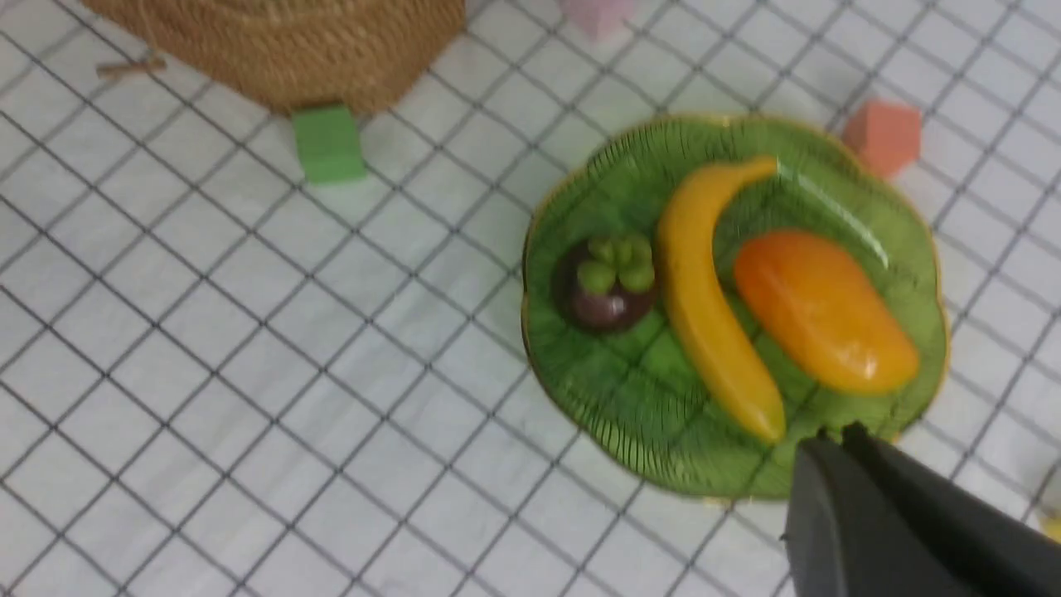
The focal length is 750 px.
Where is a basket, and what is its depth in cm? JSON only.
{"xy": [303, 52], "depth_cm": 41.1}
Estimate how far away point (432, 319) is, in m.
0.480
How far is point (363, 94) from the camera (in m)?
0.472
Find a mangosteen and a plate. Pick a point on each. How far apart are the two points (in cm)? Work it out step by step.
Mangosteen: pixel (606, 270), depth ≈ 42.0 cm
Plate: pixel (620, 382), depth ≈ 45.8 cm
Difference in the image plane ≈ 6.7 cm
Depth difference = 45.8 − 42.0 = 3.8 cm
Total distance = √(difference in the image plane² + depth difference²) = √(6.7² + 3.8²) = 7.7 cm
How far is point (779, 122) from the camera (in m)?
0.493
